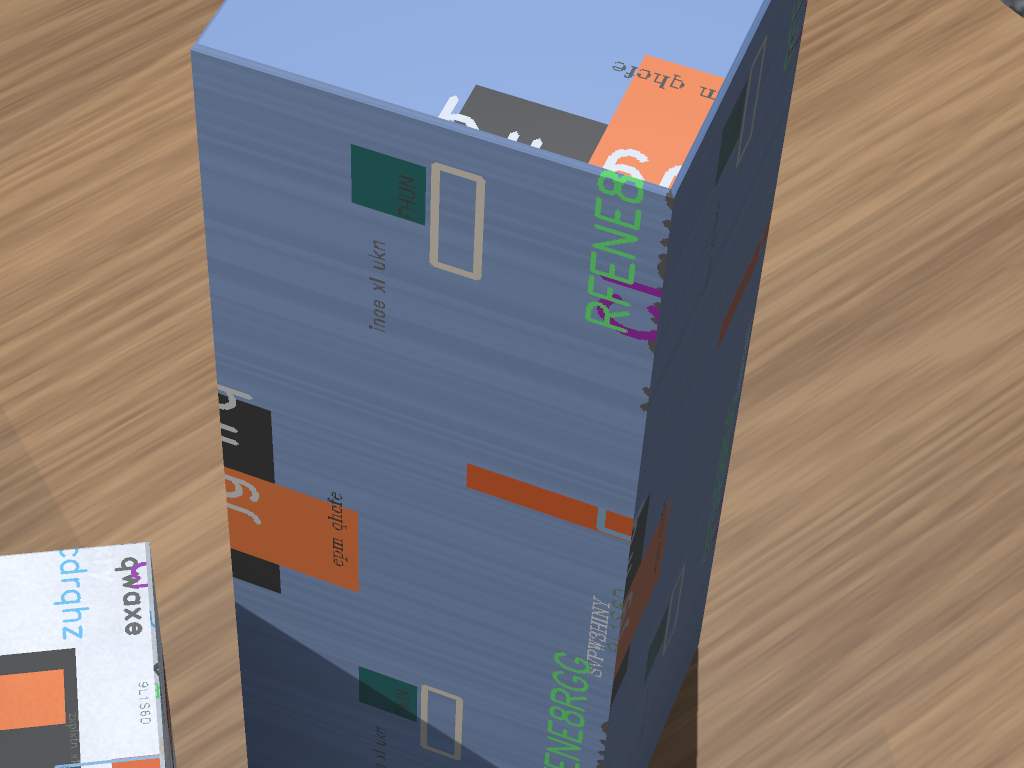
> Along the optical axis, what's the offset from the spot at (383, 240) to the spot at (173, 605)? Reply in plain English.
Roughly 17.6 cm.
> I'd like the distance from the camera to the spot at (517, 587). Reply in plain English.
Roughly 43.2 cm.
> Do you think the spot at (345, 716) or the spot at (691, 387) is closer to the camera? Reply in plain English.
the spot at (691, 387)
> How far from the camera would you say the spot at (247, 612) is? Reply in plain English.
The spot at (247, 612) sits about 47.1 cm away.
> What's the distance to the spot at (628, 613) from the camera position? Reply in plain English.
Around 43.3 cm.
> distance from the spot at (691, 387) to the spot at (173, 605)? Reply in plain English.
That's roughly 17.5 cm.
